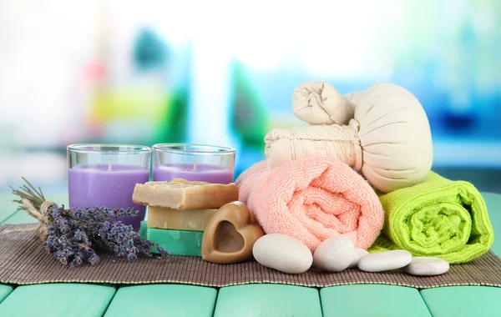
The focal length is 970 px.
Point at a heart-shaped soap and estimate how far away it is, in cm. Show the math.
Pixel: (230, 234)
Edges: (213, 262), (247, 207)
Size in pixels = √((247 − 213)² + (262 − 207)²) = 65 px
Physical size ≈ 5.5 cm
Depth = focal length × physical size / size in pixels = 970 × 5.5 / 65 = 82.1 cm
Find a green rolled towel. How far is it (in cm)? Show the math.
Pixel: (436, 220)
Edges: (386, 218), (491, 225)
Size in pixels = √((491 − 386)² + (225 − 218)²) = 105 px
Physical size ≈ 9.2 cm
Depth = focal length × physical size / size in pixels = 970 × 9.2 / 105 = 85.0 cm
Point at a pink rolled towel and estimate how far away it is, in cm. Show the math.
Pixel: (313, 200)
Edges: (236, 183), (383, 215)
Size in pixels = √((383 − 236)² + (215 − 183)²) = 150 px
Physical size ≈ 13.0 cm
Depth = focal length × physical size / size in pixels = 970 × 13.0 / 150 = 84.1 cm
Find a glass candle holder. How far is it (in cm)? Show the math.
Pixel: (108, 177)
Edges: (68, 169), (147, 181)
Size in pixels = √((147 − 68)² + (181 − 169)²) = 80 px
Physical size ≈ 7.8 cm
Depth = focal length × physical size / size in pixels = 970 × 7.8 / 80 = 94.6 cm
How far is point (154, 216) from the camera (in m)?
0.843
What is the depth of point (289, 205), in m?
0.835
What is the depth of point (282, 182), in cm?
82.8
